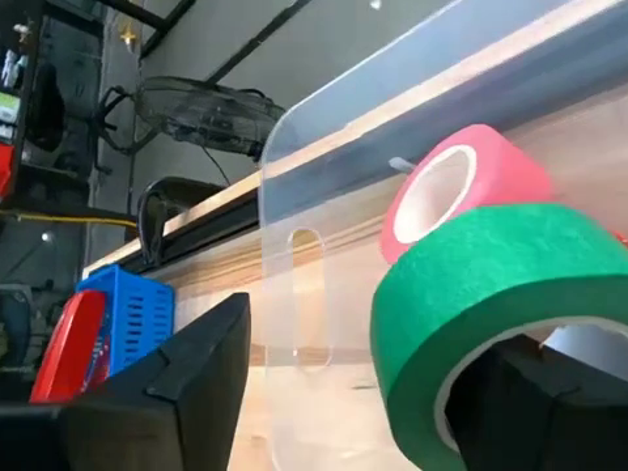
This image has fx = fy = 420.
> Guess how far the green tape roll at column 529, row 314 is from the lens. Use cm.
7.2 centimetres
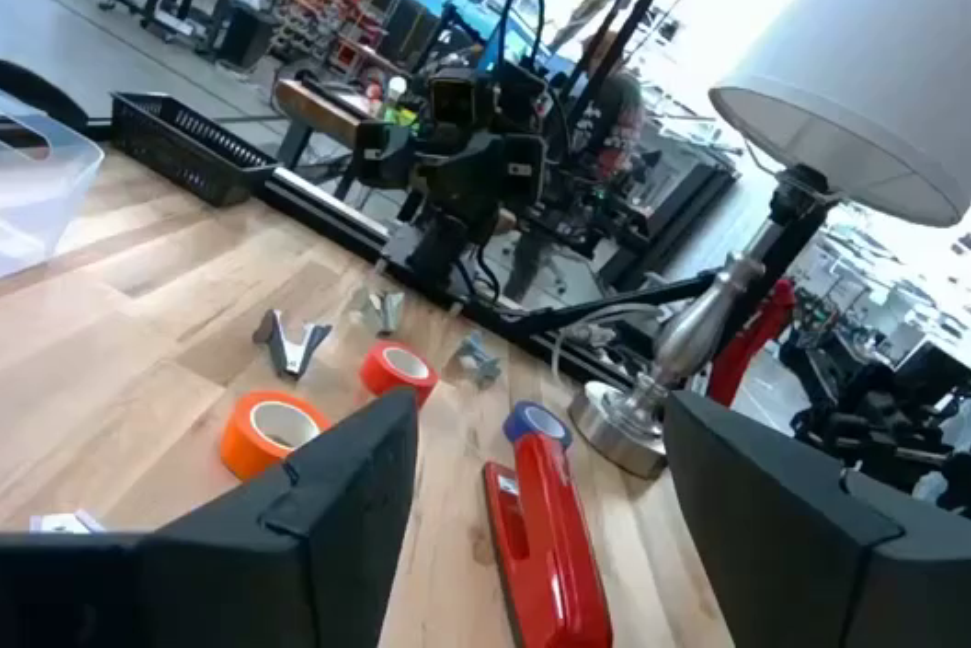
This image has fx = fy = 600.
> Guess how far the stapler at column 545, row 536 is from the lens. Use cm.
37.6 centimetres
